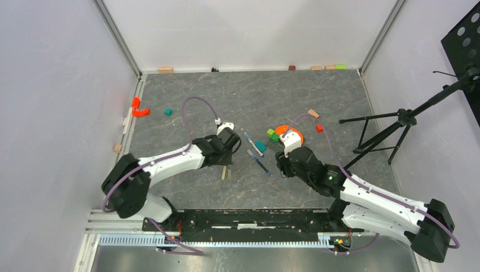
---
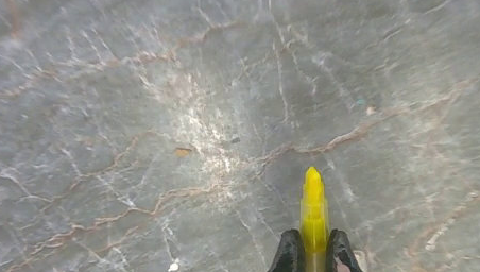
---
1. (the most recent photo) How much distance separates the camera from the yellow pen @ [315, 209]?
The range from the camera to the yellow pen @ [315, 209] is 132mm.
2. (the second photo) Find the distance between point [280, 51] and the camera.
The scene depth at point [280, 51] is 174mm.
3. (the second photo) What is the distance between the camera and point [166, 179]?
Measured from the camera, point [166, 179] is 190mm away.
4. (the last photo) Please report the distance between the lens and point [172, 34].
The range from the camera to point [172, 34] is 178mm.
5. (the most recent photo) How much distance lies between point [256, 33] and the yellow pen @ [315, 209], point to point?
The yellow pen @ [315, 209] lies at a distance from point [256, 33] of about 73mm.
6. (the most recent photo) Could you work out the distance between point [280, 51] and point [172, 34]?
Point [280, 51] and point [172, 34] sit about 39mm from each other.
